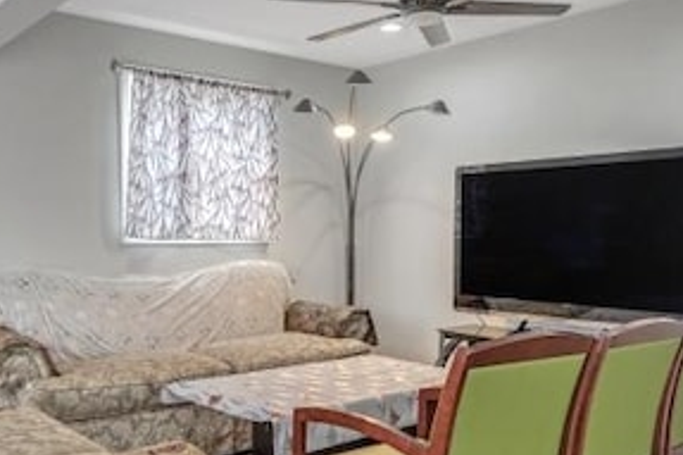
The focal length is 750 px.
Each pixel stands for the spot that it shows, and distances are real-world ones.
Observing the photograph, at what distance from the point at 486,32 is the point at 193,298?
7.82 ft

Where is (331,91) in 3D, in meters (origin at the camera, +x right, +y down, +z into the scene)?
(-0.09, -0.96, 5.65)

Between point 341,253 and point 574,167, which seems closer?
point 574,167

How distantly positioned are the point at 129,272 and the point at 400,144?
211 cm

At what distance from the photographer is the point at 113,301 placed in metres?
4.10

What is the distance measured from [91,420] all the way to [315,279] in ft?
8.13

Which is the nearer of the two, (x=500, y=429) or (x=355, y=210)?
(x=500, y=429)

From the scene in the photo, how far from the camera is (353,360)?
366cm

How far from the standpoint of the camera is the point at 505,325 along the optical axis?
4.74 m

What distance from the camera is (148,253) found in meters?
4.56

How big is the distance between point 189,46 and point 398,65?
59.7 inches

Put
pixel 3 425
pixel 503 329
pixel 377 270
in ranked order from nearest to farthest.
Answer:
pixel 3 425
pixel 503 329
pixel 377 270

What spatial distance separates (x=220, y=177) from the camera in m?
4.84

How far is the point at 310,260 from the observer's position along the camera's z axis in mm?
5437

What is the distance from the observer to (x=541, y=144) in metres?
4.65

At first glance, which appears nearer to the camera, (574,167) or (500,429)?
(500,429)

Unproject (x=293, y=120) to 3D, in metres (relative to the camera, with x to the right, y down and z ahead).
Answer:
(-0.35, -0.72, 5.35)

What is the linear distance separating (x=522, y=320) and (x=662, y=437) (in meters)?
2.13

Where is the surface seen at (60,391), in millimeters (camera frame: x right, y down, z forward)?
(-1238, 720, 3146)

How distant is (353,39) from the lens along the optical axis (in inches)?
193

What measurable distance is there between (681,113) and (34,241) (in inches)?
137

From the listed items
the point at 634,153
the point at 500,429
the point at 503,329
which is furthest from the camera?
the point at 503,329

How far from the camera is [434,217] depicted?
17.1 feet
